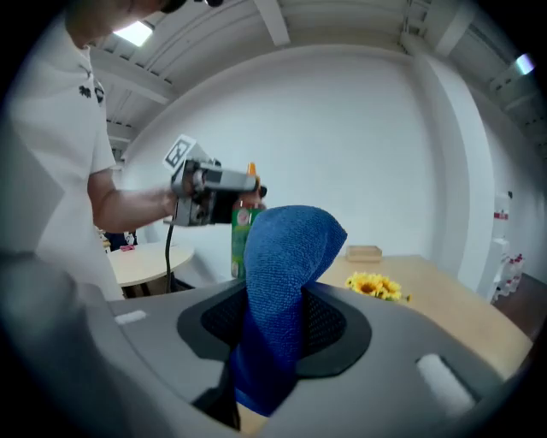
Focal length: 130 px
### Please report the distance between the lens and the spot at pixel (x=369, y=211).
78.2cm

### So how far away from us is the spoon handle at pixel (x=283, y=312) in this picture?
not in view

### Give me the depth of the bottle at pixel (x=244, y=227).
17.2cm

